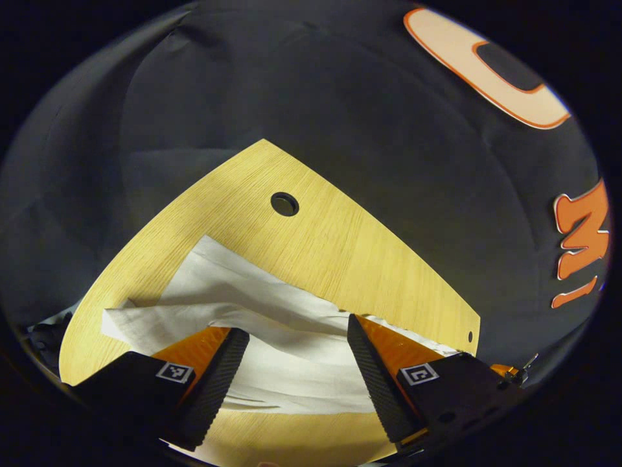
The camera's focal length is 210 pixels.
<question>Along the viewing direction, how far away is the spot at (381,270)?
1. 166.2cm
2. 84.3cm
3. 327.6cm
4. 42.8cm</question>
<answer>4. 42.8cm</answer>
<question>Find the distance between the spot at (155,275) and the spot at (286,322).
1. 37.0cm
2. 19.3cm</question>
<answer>2. 19.3cm</answer>
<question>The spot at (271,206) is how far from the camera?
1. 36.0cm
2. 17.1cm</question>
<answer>1. 36.0cm</answer>
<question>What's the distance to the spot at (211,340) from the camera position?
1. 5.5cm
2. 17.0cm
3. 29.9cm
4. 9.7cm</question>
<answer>4. 9.7cm</answer>
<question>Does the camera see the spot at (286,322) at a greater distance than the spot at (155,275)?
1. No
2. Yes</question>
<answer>2. Yes</answer>
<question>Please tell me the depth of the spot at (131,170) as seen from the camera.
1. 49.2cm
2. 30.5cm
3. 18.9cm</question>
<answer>2. 30.5cm</answer>
